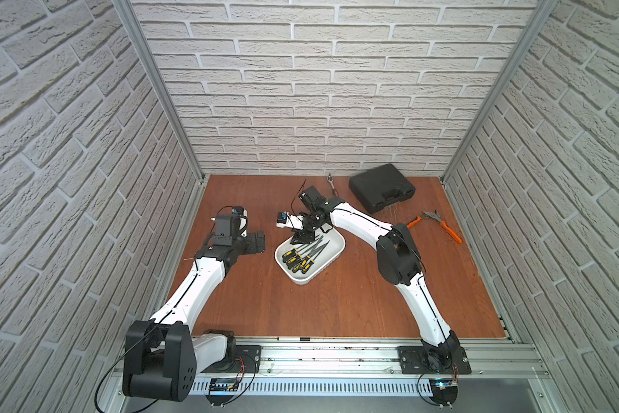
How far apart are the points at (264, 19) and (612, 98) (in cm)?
88.6
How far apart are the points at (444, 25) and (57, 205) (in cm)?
111.7
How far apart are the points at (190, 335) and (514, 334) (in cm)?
99.6
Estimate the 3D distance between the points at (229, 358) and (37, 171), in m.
0.60
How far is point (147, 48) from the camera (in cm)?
82.5
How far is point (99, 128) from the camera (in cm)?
66.0
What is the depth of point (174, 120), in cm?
100.7
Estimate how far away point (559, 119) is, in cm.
69.5
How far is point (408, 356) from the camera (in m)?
0.76
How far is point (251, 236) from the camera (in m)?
0.78
